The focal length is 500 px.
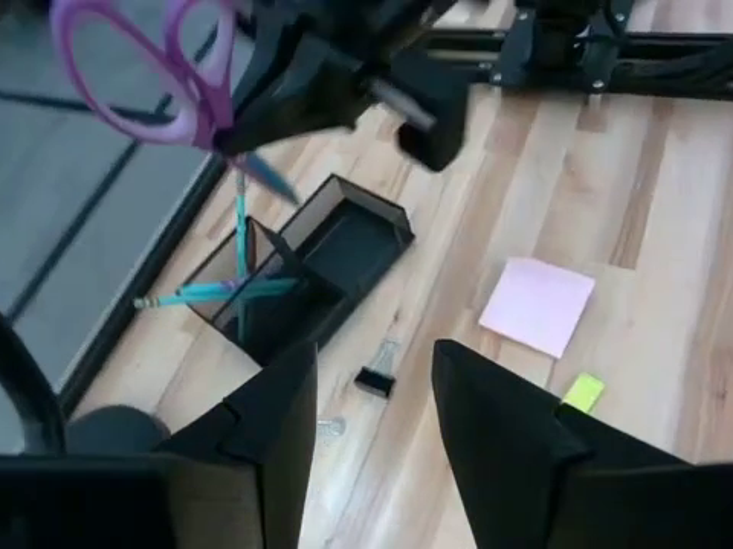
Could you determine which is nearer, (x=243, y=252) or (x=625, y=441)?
(x=625, y=441)

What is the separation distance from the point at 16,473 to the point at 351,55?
26.2 cm

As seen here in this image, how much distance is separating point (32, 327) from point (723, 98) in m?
2.103

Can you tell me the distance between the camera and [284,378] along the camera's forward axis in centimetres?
8.3

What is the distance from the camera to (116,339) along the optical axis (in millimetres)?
554

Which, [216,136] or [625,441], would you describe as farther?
[216,136]

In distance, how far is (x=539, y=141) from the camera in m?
0.552

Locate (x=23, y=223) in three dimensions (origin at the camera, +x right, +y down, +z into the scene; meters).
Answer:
(-1.530, -0.229, 2.094)

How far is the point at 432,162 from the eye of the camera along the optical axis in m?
0.277

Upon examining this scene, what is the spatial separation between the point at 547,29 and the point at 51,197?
2.279 m

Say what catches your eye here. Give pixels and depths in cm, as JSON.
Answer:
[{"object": "small black clip", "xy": [373, 380], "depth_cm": 45.4}]

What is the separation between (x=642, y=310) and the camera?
43.8 cm

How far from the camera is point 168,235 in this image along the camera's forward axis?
595 millimetres

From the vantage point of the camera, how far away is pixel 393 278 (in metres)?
0.512

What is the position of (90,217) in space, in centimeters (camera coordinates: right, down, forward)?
(-116.2, -24.2, 200.4)

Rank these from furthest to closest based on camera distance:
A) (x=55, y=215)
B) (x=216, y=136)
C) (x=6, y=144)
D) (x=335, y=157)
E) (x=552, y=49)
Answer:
(x=6, y=144)
(x=55, y=215)
(x=335, y=157)
(x=552, y=49)
(x=216, y=136)

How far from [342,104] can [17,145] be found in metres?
2.827

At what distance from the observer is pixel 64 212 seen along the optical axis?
2.061 metres
